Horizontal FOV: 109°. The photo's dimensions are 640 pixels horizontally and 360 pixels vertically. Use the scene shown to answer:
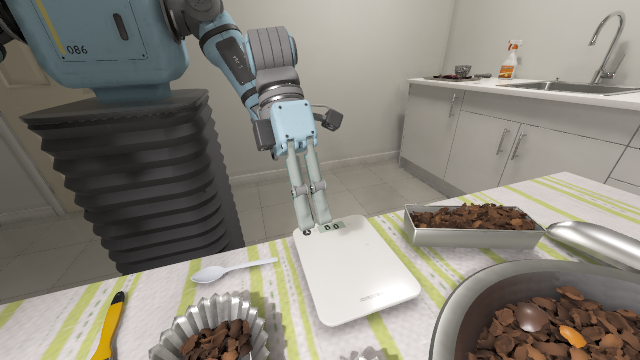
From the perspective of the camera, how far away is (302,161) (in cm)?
244.6

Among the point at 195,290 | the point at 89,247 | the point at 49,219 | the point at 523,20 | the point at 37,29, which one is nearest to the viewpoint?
the point at 195,290

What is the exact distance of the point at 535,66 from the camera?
169.4 centimetres

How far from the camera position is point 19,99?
1.587m

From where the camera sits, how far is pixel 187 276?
41.8cm

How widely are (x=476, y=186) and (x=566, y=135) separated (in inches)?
23.50

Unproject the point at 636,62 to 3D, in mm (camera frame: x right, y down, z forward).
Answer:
(1735, -644, 1263)

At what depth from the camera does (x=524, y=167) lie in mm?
1353

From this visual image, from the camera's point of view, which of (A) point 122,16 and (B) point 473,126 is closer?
(A) point 122,16

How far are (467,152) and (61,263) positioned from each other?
2.846m

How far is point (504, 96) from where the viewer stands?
4.564ft

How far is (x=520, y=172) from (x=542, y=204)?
1.033m

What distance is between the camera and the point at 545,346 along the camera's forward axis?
0.226 m

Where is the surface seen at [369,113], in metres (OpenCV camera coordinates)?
(0.525, -0.705, 2.441)

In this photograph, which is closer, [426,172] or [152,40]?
[152,40]

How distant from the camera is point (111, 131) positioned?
1.529 ft

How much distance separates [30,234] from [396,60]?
3.397m

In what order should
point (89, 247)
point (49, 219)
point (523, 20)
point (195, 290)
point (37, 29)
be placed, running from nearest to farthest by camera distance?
point (195, 290) → point (37, 29) → point (89, 247) → point (523, 20) → point (49, 219)

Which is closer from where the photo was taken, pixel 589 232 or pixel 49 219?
pixel 589 232

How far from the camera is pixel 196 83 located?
1857 mm

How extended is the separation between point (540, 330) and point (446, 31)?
2834 mm

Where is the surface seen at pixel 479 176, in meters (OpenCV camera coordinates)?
(1.134, -0.025, 1.637)

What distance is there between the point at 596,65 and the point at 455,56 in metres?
1.093
